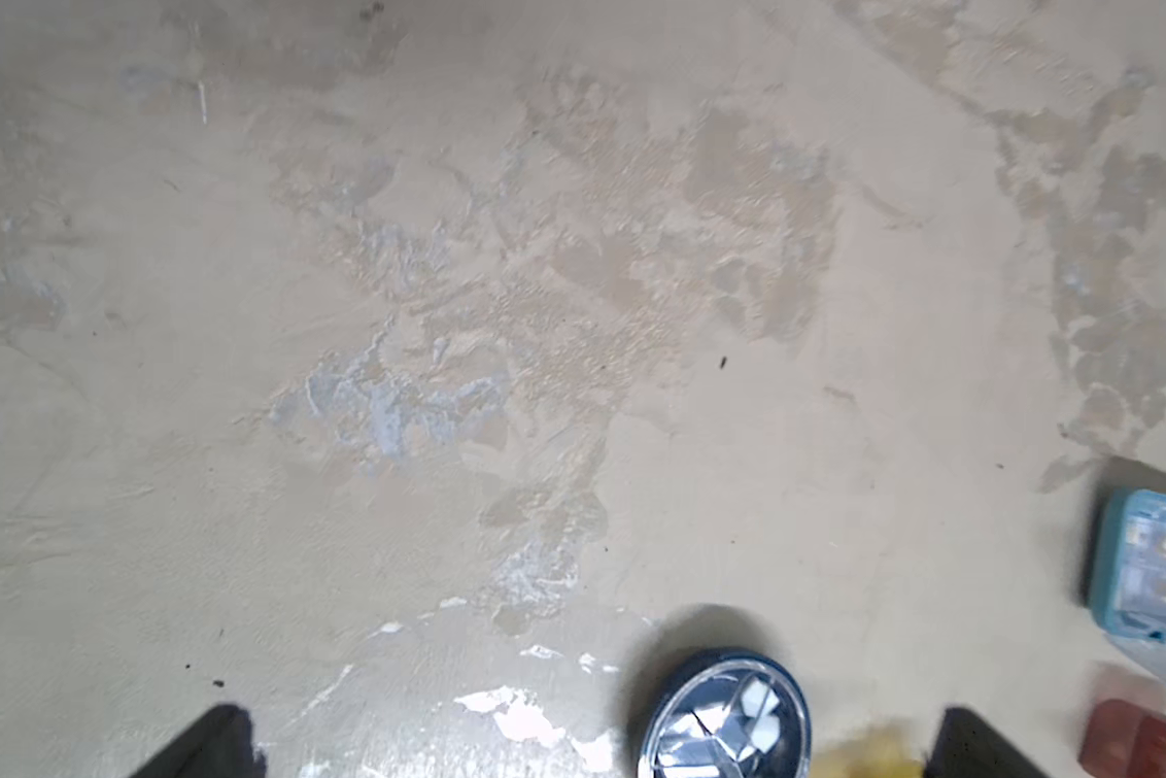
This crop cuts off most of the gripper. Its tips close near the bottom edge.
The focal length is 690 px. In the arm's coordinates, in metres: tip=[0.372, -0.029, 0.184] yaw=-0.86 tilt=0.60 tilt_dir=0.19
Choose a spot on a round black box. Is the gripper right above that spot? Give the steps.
Round black box: at (724, 754)
Where the gripper would land: (458, 527)
Gap right in the image ≈ 0.100 m
Gap up in the image ≈ -0.086 m
Image right, in the arm's axes = (cos(yaw), sin(yaw)) = (cos(-0.86), sin(-0.86)) = (0.652, -0.758)
Image up, in the arm's axes = (-sin(yaw), cos(yaw)) = (0.758, 0.652)
Move = gap right × image right + gap up × image up = 0.100 × (0.652, -0.758) + (-0.086) × (0.758, 0.652) = (0.000, -0.132) m
Goal = tip + move = (0.372, -0.029) + (0.000, -0.132) = (0.372, -0.161) m
Length of the move = √(0.000² + (-0.132)²) = 0.132 m
Lined up (within 0.02 m)? 0.132 ≥ 0.02, so no
